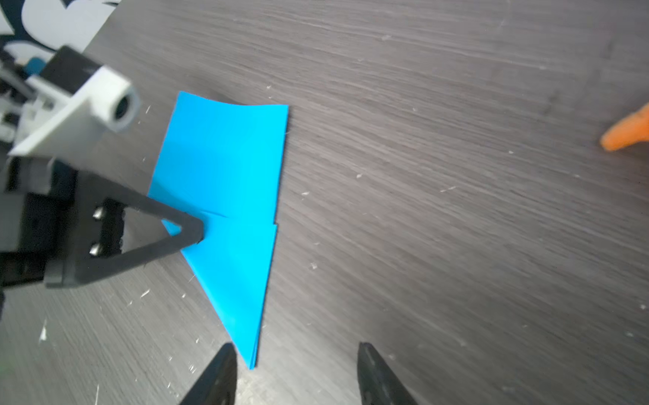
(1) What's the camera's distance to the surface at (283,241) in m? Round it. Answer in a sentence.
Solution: The surface at (283,241) sits about 0.19 m away.
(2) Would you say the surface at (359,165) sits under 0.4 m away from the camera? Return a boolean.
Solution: true
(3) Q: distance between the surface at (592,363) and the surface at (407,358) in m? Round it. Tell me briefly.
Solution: Close to 0.08 m.
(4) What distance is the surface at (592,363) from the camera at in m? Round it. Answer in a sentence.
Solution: That's 0.13 m.
